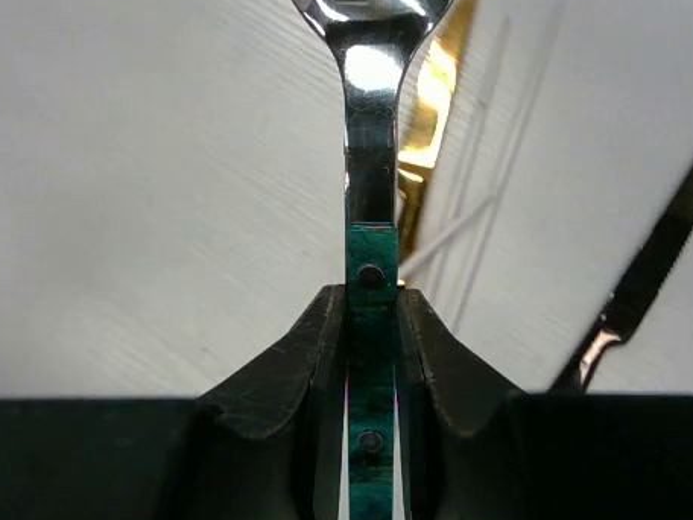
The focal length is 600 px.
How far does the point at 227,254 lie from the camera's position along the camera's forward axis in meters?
0.319

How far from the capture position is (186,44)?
32.6 cm

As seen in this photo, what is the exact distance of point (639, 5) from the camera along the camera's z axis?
29.9 cm

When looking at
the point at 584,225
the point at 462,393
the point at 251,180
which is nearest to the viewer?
the point at 462,393

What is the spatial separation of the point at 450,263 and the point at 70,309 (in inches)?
8.01

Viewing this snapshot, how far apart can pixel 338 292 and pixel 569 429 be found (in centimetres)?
10.6

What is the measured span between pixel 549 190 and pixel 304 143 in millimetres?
130

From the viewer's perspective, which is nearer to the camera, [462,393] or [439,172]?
[462,393]

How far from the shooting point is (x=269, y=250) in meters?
0.317

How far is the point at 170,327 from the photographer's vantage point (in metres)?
0.321

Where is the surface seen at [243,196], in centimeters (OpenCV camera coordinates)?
(-5.4, -3.4, 31.9)

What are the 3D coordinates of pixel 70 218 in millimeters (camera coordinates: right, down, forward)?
(-150, -23, 329)

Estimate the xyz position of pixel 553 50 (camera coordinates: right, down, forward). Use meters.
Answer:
(0.109, -0.110, 0.303)

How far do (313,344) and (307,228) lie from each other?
21.4cm

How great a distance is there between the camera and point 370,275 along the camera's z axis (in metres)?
0.131

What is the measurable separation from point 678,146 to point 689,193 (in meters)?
0.025

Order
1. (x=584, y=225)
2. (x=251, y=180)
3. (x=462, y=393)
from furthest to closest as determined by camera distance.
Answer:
1. (x=251, y=180)
2. (x=584, y=225)
3. (x=462, y=393)

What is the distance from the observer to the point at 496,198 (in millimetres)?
304

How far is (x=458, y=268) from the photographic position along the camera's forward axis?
305 millimetres

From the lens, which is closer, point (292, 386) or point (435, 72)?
point (292, 386)

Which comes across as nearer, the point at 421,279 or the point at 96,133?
the point at 421,279

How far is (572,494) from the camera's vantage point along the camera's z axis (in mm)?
31

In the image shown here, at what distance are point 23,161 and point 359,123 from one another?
27.8 centimetres
